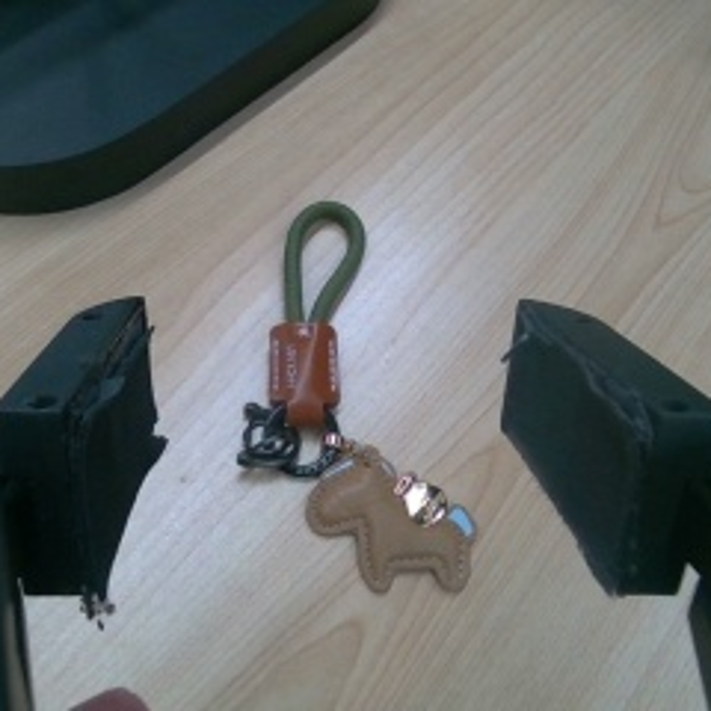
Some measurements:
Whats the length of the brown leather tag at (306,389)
38 millimetres.
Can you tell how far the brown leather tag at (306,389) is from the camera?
230 millimetres or so.
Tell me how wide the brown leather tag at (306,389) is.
Around 24 millimetres, I'd say.
